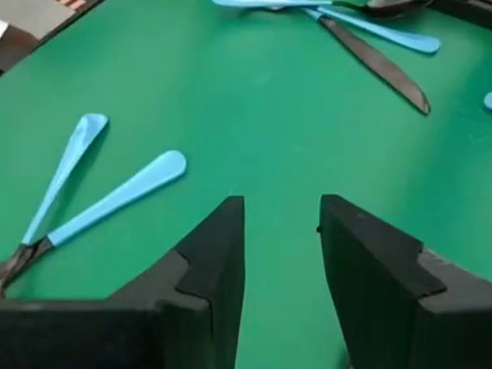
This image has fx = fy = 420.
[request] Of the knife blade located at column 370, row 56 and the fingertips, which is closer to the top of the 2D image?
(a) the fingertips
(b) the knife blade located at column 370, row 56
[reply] b
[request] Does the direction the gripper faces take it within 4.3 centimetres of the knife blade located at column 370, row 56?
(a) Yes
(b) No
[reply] b
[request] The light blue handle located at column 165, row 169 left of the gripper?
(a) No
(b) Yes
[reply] b
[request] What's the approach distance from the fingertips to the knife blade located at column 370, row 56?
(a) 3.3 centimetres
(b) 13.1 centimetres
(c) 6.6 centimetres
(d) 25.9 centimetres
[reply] d
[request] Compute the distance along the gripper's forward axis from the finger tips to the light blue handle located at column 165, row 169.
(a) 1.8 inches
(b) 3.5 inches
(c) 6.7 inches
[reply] c
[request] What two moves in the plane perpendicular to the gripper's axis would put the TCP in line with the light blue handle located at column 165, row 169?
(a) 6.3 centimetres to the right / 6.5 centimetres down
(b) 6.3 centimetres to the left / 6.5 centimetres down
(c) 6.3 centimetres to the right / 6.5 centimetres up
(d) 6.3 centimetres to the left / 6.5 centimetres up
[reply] b
